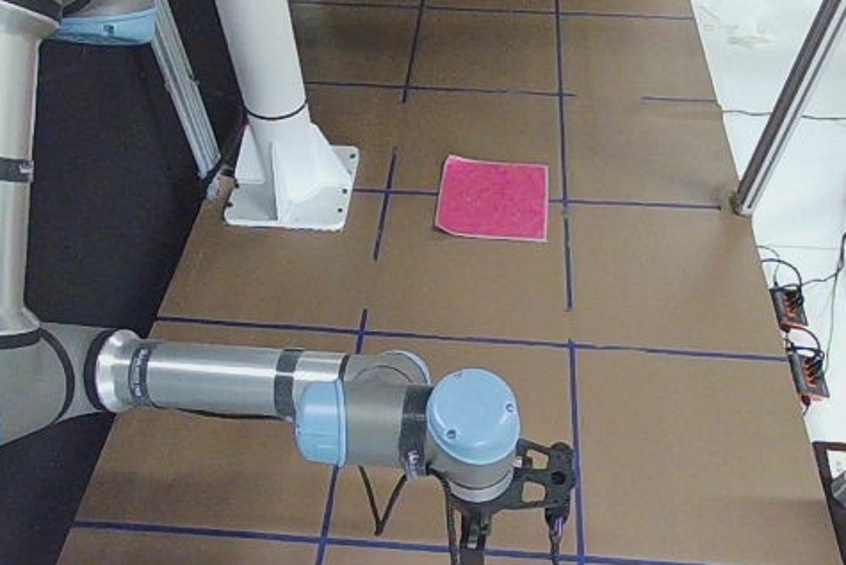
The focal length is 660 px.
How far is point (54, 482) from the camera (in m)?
1.141
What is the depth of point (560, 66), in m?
1.767
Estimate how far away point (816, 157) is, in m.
1.709
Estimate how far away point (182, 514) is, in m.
1.044
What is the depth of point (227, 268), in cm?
134.3
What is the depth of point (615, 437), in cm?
112.5
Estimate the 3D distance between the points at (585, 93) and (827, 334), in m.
0.837
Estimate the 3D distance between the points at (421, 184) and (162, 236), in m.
0.594
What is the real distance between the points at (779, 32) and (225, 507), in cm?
212.3
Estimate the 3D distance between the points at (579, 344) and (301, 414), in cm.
76.9
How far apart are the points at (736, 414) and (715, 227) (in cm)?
46.6
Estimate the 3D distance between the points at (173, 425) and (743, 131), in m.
1.599
